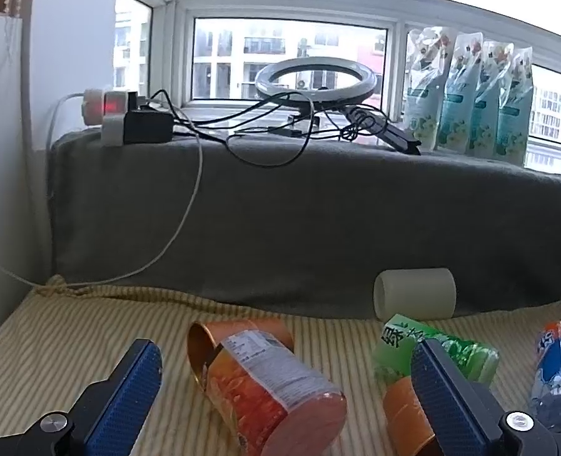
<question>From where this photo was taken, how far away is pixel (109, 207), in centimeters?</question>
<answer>About 47 centimeters</answer>
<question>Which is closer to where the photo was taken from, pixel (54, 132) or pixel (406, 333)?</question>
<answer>Pixel (406, 333)</answer>
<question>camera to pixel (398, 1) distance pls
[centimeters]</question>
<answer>About 102 centimeters</answer>
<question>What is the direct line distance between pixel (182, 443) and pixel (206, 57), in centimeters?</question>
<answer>About 115 centimeters</answer>
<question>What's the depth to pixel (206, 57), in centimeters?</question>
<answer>About 115 centimeters</answer>
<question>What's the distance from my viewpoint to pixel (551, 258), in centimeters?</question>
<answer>About 49 centimeters</answer>
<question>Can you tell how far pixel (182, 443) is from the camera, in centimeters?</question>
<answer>About 27 centimeters</answer>
